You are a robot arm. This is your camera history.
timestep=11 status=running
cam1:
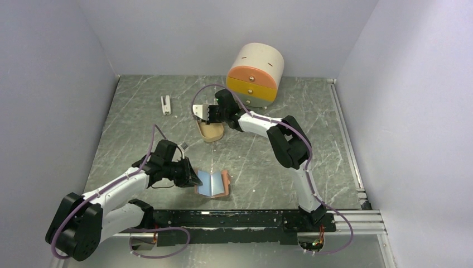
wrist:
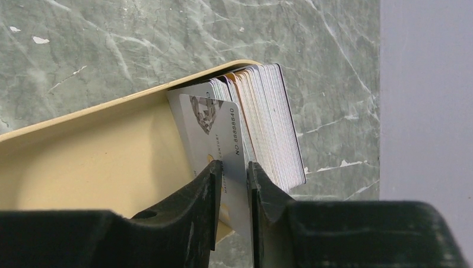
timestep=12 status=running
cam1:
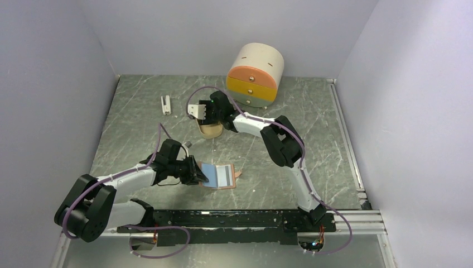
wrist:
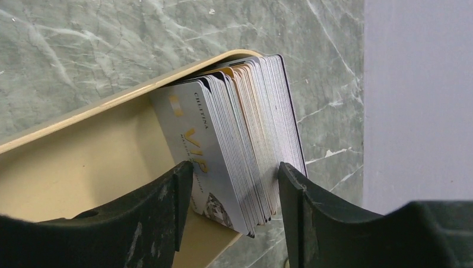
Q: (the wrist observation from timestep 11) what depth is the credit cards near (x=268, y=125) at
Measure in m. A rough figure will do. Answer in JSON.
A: {"value_m": 0.15}
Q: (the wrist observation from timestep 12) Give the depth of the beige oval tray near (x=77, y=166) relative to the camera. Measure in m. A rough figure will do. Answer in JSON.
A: {"value_m": 0.13}
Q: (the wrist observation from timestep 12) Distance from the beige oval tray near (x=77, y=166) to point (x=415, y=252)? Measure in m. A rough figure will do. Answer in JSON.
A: {"value_m": 0.15}
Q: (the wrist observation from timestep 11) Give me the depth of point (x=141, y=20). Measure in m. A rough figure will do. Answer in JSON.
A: {"value_m": 0.17}
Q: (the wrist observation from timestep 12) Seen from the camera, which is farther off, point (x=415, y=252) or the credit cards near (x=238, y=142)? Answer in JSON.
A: {"value": "credit cards near (x=238, y=142)"}
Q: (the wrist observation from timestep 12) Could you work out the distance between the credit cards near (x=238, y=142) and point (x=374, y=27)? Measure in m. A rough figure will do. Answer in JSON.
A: {"value_m": 0.30}
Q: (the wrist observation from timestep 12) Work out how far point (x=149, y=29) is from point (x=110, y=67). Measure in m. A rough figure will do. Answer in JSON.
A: {"value_m": 0.03}
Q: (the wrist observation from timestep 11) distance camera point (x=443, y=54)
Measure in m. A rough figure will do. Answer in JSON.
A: {"value_m": 0.30}
